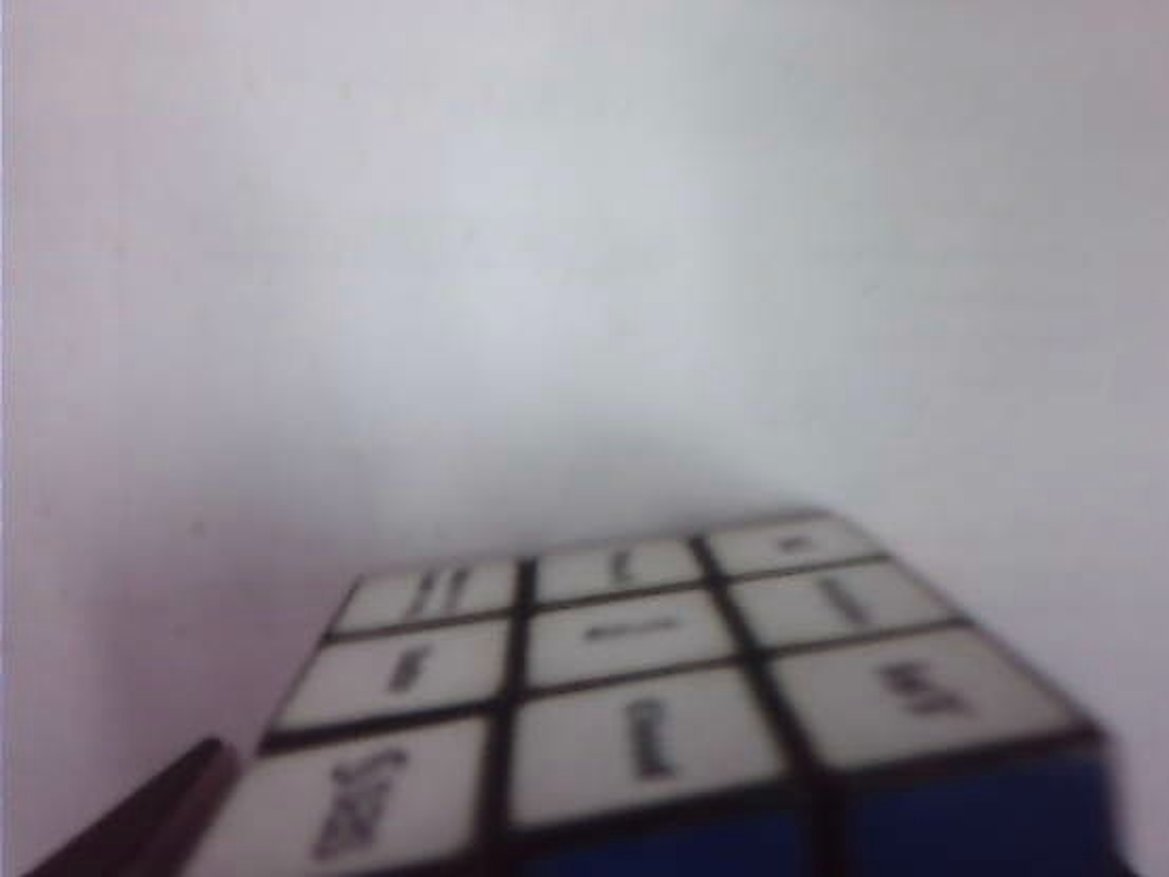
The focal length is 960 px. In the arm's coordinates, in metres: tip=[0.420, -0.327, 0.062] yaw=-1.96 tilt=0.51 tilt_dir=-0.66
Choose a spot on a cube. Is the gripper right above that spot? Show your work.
Cube: pixel (656, 700)
Going straight down, the gripper lands at: (591, 687)
Offset right in the picture ≈ 0.001 m
Offset up in the picture ≈ 0.016 m
Picture right, in the arm's axes = (cos(yaw), sin(yaw)) = (cos(-1.96), sin(-1.96)) = (-0.379, -0.925)
Picture up, in the arm's axes = (-sin(yaw), cos(yaw)) = (0.925, -0.379)
Move = offset right · picture right + offset up · picture up = 0.001 · (-0.379, -0.925) + 0.016 · (0.925, -0.379) = (0.014, -0.007) m
Goal = tip + move = (0.420, -0.327) + (0.014, -0.007) = (0.434, -0.334) m
Length of the move = √(0.014² + (-0.007)²) = 0.016 m
Lined up (within 0.02 m)? 0.016 < 0.02, so yes
